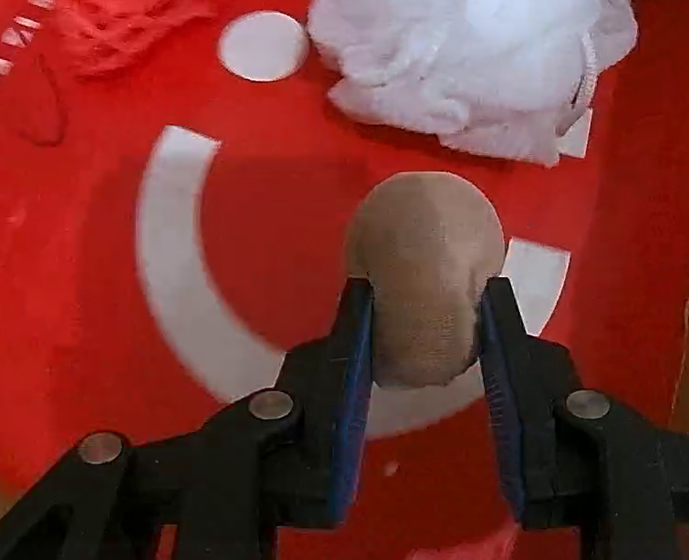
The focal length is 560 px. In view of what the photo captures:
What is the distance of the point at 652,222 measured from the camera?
15.2cm

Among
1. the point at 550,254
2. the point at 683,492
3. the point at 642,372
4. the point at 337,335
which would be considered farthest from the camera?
the point at 550,254

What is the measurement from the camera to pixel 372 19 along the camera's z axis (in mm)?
138

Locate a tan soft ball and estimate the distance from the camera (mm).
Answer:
(426, 274), 117 mm

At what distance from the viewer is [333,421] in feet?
0.273

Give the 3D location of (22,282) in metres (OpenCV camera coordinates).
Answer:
(-0.112, 0.007, 0.174)

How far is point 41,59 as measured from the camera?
0.200 metres

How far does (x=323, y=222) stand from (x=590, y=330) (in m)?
0.087

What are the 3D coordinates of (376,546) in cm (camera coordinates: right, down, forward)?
(0.6, 7.6, 14.7)

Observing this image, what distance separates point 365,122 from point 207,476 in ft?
0.450

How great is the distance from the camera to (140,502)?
2.93 inches

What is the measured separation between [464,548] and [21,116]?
8.50 inches

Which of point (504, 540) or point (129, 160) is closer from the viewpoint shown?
point (504, 540)

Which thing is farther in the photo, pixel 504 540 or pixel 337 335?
pixel 504 540

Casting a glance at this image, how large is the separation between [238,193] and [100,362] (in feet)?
0.233

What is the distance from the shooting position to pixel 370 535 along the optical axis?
5.84 inches

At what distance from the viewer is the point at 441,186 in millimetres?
127

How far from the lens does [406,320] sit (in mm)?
120
